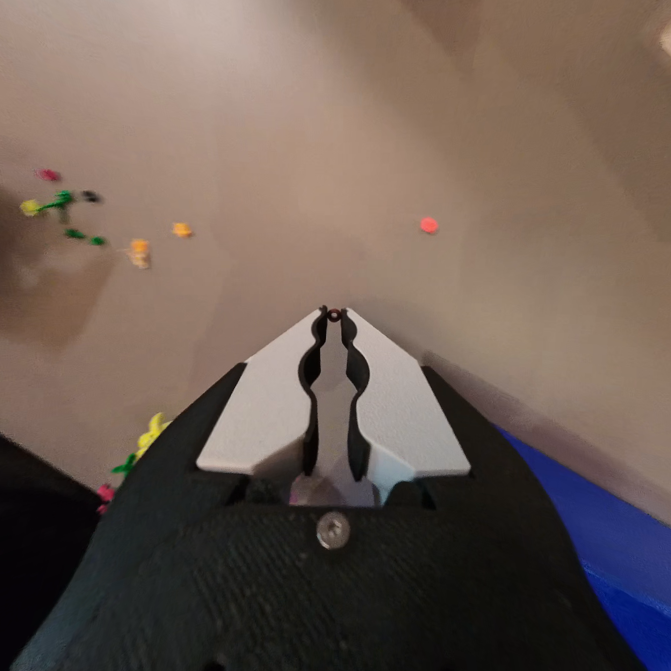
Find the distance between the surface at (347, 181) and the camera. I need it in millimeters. The surface at (347, 181) appears at a camera distance of 169 mm.
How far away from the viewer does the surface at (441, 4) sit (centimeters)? Looking through the camera, the surface at (441, 4) is about 13.4 cm away.
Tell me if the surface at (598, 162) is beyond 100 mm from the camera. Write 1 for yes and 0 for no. 1
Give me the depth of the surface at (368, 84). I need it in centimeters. From the viewpoint of this photo, the surface at (368, 84) is 15.0 cm away.
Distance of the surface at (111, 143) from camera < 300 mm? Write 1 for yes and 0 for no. 1
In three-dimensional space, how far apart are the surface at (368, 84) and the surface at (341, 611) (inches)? The surface at (341, 611) lies at a distance from the surface at (368, 84) of about 8.1 in.
